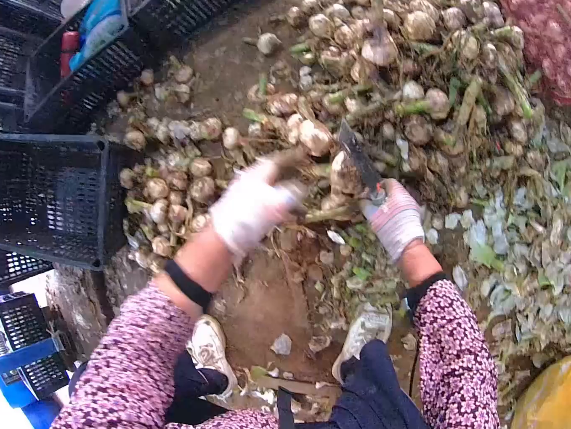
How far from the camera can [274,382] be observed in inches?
23.46

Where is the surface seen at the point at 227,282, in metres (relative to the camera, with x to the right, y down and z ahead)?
(-0.143, 0.171, 0.620)

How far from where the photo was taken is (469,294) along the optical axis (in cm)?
45.0

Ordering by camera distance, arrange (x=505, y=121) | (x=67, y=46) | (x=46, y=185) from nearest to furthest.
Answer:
(x=505, y=121), (x=67, y=46), (x=46, y=185)

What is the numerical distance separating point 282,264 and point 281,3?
2.222 feet

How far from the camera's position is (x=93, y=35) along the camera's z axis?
429mm

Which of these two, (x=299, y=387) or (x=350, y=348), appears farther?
(x=299, y=387)

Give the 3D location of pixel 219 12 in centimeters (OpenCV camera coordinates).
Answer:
(-18.6, -57.2, 55.9)

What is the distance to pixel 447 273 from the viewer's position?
496 mm

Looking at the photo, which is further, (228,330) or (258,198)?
(228,330)

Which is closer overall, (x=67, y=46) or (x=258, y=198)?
(x=258, y=198)

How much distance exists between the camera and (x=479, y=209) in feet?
1.53

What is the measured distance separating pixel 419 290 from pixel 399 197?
147 millimetres

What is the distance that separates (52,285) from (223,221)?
1008mm

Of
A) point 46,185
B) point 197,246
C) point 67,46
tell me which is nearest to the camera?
point 197,246

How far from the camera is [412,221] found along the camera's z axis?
1.196 ft

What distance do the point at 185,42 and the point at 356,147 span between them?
0.60 meters

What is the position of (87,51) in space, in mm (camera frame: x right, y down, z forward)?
(-528, -424, 433)

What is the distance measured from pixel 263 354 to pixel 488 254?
603mm

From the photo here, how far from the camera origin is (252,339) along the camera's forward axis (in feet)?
2.01

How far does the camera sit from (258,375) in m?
0.60

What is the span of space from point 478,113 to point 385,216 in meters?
0.24

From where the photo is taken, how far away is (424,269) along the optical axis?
0.34m
